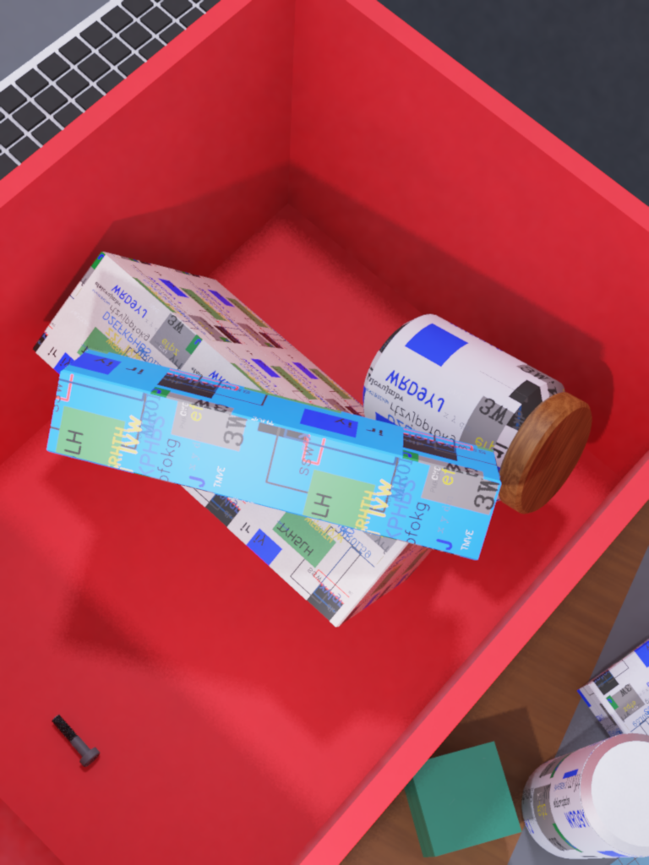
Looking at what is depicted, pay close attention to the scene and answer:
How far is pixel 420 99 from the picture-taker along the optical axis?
0.570 meters

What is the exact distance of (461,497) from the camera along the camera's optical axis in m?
0.497

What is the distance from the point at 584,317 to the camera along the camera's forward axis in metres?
0.606

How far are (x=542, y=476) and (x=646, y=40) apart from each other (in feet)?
2.276

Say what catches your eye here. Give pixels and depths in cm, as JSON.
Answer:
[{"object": "box", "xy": [275, 452], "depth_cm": 49.7}, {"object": "jar", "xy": [480, 405], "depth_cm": 58.3}]

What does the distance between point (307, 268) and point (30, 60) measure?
239 mm

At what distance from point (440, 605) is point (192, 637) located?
14.5 cm

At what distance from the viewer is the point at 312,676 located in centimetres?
65.6

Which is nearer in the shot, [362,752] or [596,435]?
[362,752]

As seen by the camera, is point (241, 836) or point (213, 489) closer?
point (213, 489)

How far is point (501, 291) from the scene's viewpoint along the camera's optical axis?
648 mm

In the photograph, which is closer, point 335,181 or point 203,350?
point 203,350

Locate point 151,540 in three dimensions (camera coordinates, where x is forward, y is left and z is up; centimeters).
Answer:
(67.9, 10.1, -6.3)

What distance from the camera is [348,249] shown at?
0.749 m

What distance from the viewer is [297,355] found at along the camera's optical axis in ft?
2.226

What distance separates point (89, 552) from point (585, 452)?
12.04 inches

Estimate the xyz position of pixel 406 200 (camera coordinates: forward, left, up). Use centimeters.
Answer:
(65.1, -4.6, 13.1)

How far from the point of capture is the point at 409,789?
2.035ft
